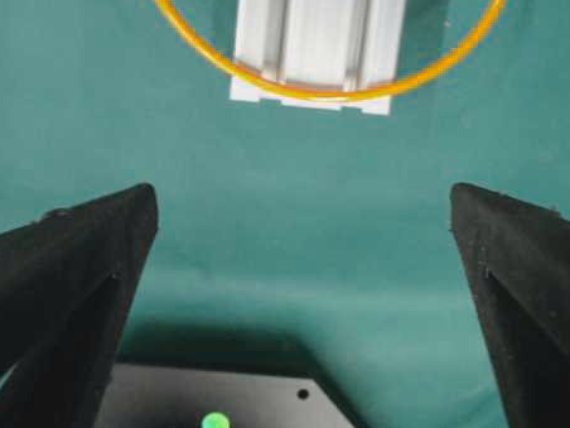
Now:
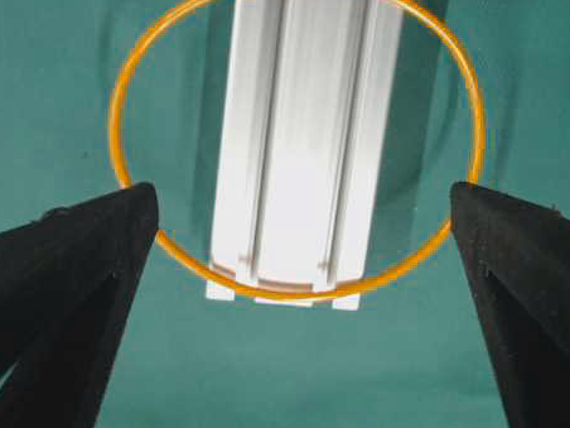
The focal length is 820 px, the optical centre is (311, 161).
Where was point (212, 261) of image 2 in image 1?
[237, 60]
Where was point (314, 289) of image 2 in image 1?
[344, 90]
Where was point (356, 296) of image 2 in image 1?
[386, 98]
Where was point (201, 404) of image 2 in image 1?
[222, 237]
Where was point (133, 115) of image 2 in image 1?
out of view
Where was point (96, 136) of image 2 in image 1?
out of view
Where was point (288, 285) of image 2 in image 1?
[316, 86]
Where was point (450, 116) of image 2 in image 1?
out of view
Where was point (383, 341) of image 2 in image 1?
[411, 170]
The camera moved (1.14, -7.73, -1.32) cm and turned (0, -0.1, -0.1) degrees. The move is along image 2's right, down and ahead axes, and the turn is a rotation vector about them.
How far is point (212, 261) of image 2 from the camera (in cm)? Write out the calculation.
Match in image 1: (237, 60)
Lens distortion: small
Corrected for the turn = (237, 60) rotated by (0, 0.1, 0.1) degrees = (239, 60)
Disparity in y = 60 - 261 = -201 px
Pixels from centre = 60 - 161 = -101 px
Depth = (focal length * move down - pixels from centre * move ahead) / disparity = (820 * (-7.73) - (-101) * (-1.32)) / (-201) = (-6338.6 - 133.32) / (-201) = -6471.92 / (-201) = 32.2 cm
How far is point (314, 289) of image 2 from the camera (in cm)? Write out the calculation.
Match in image 1: (344, 90)
Lens distortion: small
Corrected for the turn = (344, 90) rotated by (0, 0.1, 0.1) degrees = (346, 90)
Disparity in y = 90 - 289 = -199 px
Pixels from centre = 90 - 161 = -71 px
Depth = (focal length * move down - pixels from centre * move ahead) / disparity = (820 * (-7.73) - (-71) * (-1.32)) / (-199) = (-6338.6 - 93.72) / (-199) = -6432.32 / (-199) = 32.3 cm
